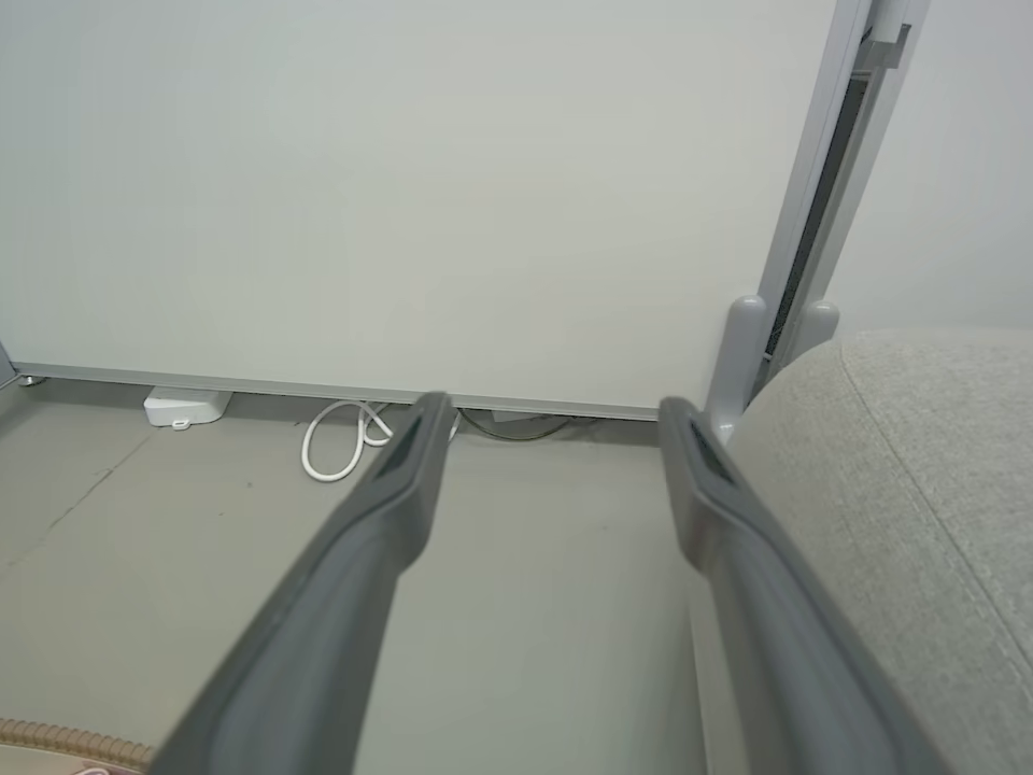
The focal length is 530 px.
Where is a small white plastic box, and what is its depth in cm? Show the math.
Position in the image: (185, 407)
Endpoints: (143, 407), (223, 411)
Span in pixels = sqrt((223 - 143)**2 + (411 - 407)**2) = 80 px
Physical span ~ 10.2 cm
Depth = focal length * physical span / span in pixels = 530 * 10.2 / 80 = 67.6 cm
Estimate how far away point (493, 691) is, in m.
0.460
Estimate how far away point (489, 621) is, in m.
0.514
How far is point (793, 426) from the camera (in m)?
0.292
